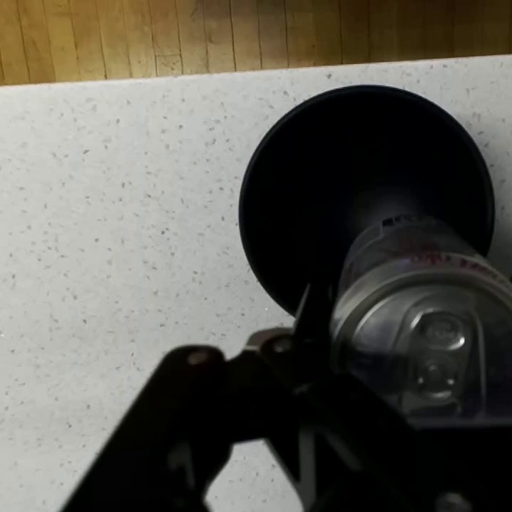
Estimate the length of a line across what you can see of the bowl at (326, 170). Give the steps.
Real span ≈ 12.0 cm
Edge pixels: (239, 224), (479, 151)
Apparent span = √((479 − 239)² + (224 − 151)²) = 251 px
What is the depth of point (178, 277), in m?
0.326
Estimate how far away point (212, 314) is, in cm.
33.0
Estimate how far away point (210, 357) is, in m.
0.115
